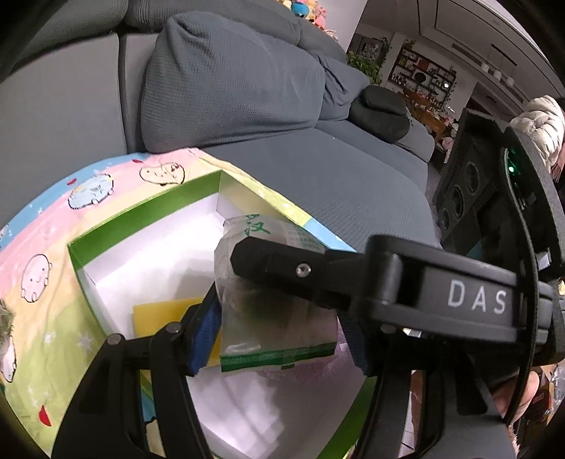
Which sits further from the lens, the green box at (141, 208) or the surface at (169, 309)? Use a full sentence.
Of the surface at (169, 309) and the green box at (141, 208), the more distant from the viewpoint is the green box at (141, 208).
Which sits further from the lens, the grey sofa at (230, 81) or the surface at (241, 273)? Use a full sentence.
Of the surface at (241, 273) and the grey sofa at (230, 81), the more distant from the viewpoint is the grey sofa at (230, 81).
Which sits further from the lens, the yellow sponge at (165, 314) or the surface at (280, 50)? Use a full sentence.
Of the surface at (280, 50) and the yellow sponge at (165, 314), the more distant from the viewpoint is the surface at (280, 50).
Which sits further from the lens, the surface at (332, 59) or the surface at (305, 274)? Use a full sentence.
Of the surface at (305, 274) and the surface at (332, 59), the more distant from the viewpoint is the surface at (332, 59).
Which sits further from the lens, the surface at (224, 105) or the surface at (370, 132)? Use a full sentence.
Of the surface at (370, 132) and the surface at (224, 105), the more distant from the viewpoint is the surface at (370, 132).
